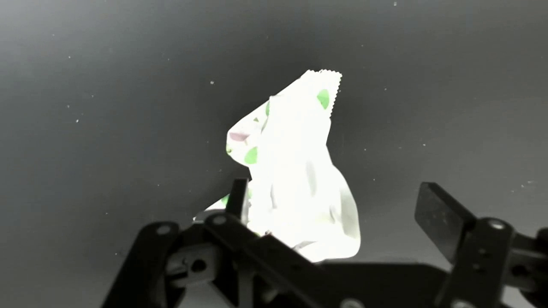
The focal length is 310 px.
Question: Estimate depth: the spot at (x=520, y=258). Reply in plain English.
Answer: It's 11.2 cm away.

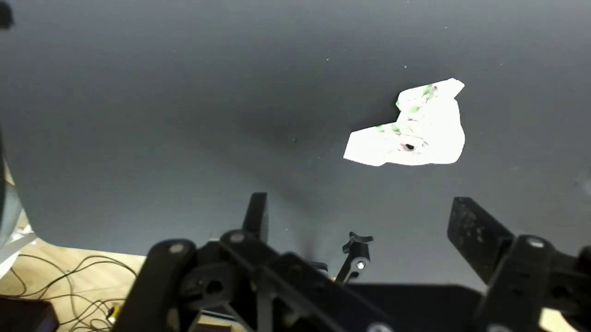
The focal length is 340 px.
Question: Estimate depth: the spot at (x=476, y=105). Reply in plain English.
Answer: It's 55.8 cm away.

